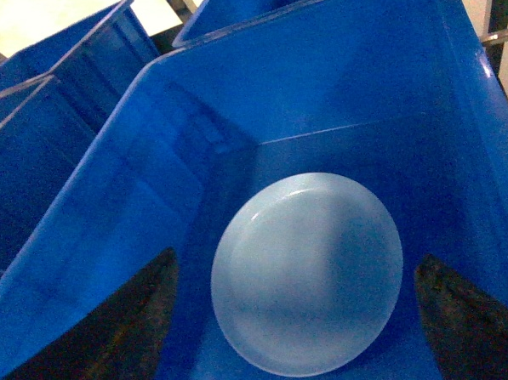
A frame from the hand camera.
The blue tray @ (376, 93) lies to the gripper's right.
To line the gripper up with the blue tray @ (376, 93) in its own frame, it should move 0.113m right and 0.034m down.
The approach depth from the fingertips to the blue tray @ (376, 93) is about 0.308m.
